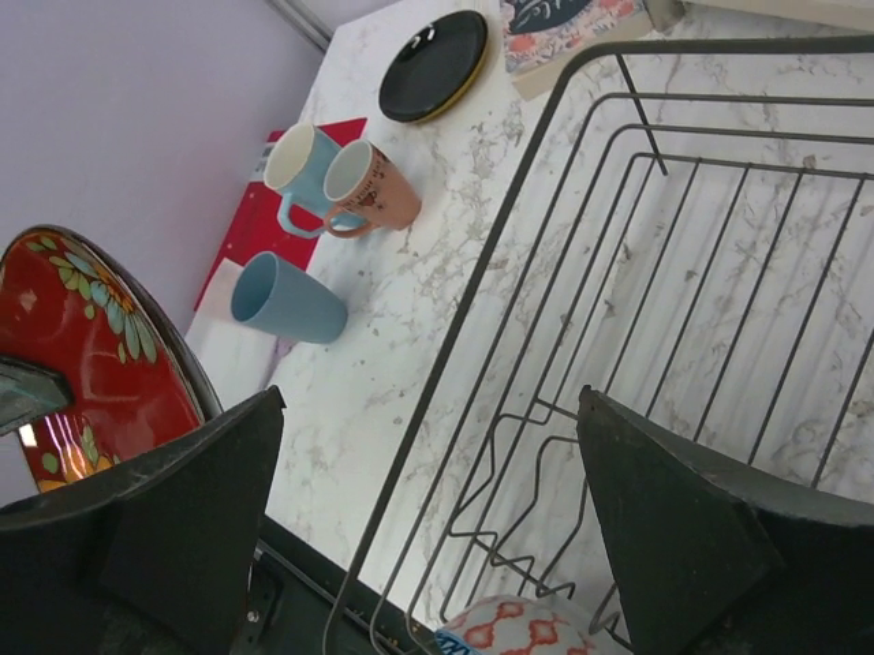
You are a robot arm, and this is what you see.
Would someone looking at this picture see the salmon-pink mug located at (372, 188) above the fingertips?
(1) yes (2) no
(1) yes

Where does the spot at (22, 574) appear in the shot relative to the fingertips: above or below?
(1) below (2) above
(1) below

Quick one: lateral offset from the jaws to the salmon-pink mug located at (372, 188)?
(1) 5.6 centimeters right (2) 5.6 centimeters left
(2) 5.6 centimeters left

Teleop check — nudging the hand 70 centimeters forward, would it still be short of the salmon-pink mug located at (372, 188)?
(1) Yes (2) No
(2) No

